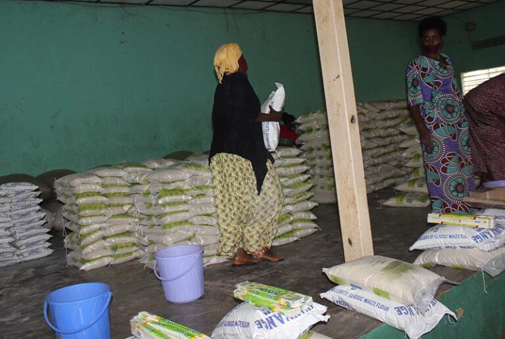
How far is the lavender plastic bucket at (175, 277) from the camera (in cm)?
290.4
